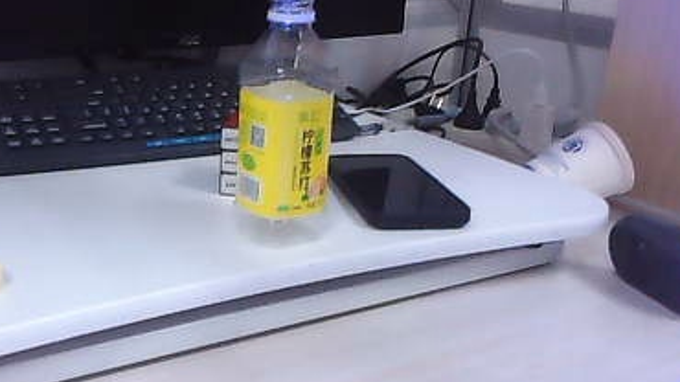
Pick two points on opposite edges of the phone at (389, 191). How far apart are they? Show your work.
Actual span ≈ 9.0 cm
Opposite edges: (340, 191), (451, 191)
Span in pixels = 451 − 340 = 111 px
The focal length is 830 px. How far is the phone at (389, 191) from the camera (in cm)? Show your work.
Depth = focal length × actual span ÷ span in pixels = 830 × 9.0 ÷ 111 = 67.3 cm
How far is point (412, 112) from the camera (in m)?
1.039
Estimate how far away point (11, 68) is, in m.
0.870
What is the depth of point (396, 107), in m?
1.024
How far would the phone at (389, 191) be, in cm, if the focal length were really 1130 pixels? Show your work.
Depth = focal length × actual span ÷ span in pixels = 1130 × 9.0 ÷ 111 = 91.6 cm
